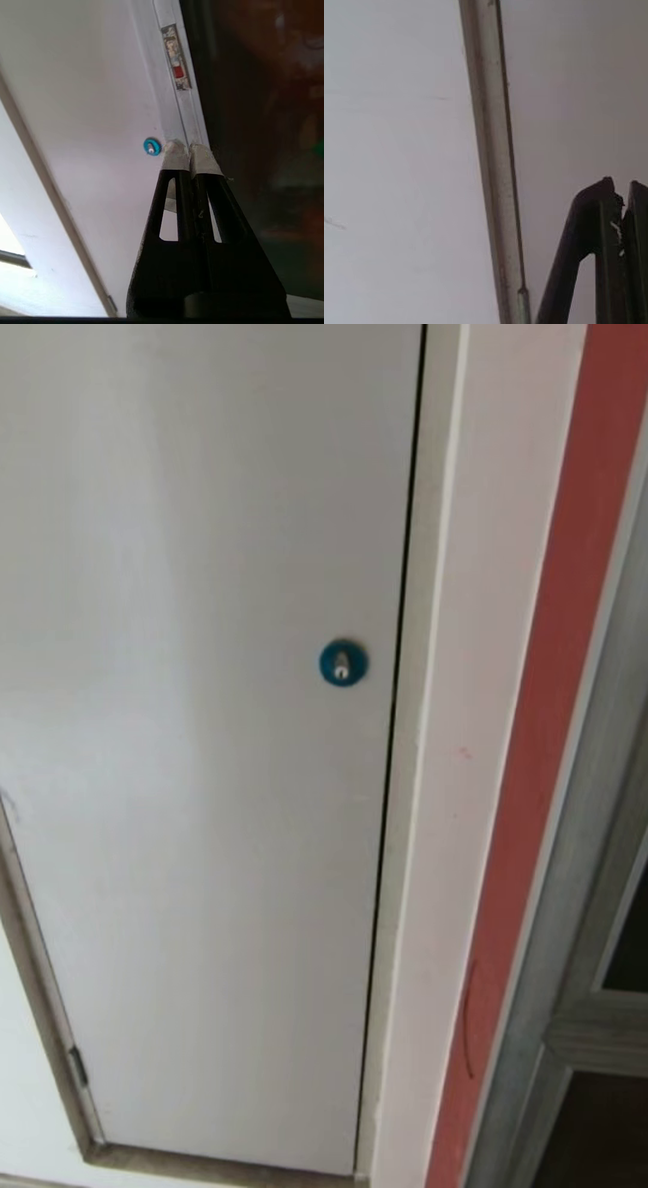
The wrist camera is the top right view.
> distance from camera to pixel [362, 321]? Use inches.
Approximately 40.7 inches.
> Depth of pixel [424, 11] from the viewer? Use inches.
Approximately 27.9 inches.
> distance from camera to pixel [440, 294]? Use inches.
Approximately 37.5 inches.
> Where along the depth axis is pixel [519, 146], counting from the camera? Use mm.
Approximately 811 millimetres.
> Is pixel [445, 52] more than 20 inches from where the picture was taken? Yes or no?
Yes.
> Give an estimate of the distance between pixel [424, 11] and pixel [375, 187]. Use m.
Approximately 0.259 metres.
